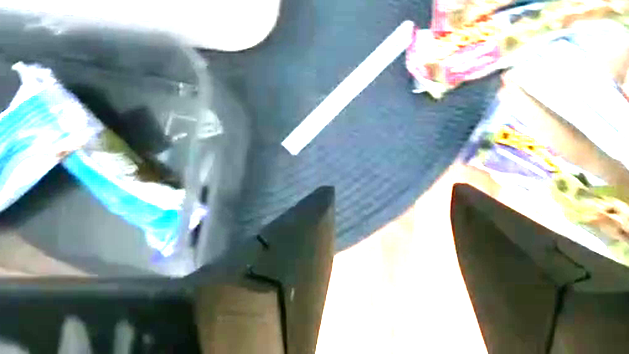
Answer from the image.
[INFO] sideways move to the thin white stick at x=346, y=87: Left: 0.017 m.
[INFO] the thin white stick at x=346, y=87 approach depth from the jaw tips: 0.122 m.
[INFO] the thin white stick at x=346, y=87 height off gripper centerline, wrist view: Up: 0.004 m.
